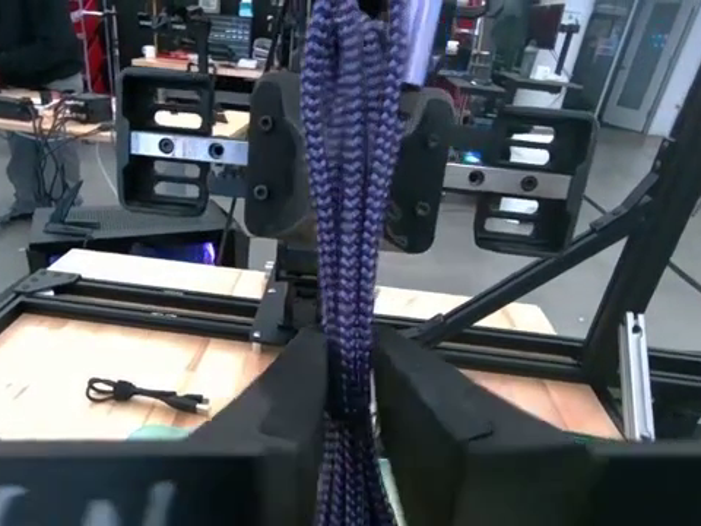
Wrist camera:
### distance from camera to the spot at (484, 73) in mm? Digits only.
3824

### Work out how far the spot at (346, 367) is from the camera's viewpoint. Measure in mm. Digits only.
97

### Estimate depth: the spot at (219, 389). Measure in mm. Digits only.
508

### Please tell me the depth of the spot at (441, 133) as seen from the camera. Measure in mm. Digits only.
171

